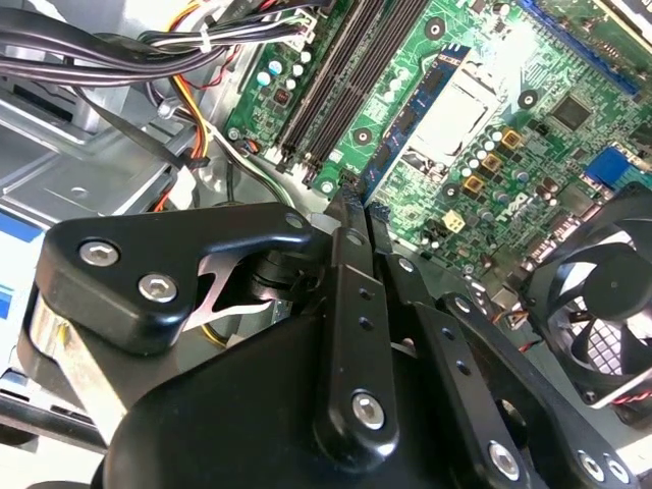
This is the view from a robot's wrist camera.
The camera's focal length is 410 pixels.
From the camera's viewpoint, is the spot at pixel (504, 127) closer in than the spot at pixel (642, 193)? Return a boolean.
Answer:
False
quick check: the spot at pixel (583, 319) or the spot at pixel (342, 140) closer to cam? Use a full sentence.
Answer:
Of the spot at pixel (583, 319) and the spot at pixel (342, 140), the shallower in depth is the spot at pixel (583, 319).
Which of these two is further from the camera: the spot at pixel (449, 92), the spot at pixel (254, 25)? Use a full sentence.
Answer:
Of the two, the spot at pixel (449, 92) and the spot at pixel (254, 25), the farther is the spot at pixel (449, 92).
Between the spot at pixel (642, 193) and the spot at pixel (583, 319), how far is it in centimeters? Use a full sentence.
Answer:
The estimated distance from the spot at pixel (642, 193) to the spot at pixel (583, 319) is 7.5 centimetres.
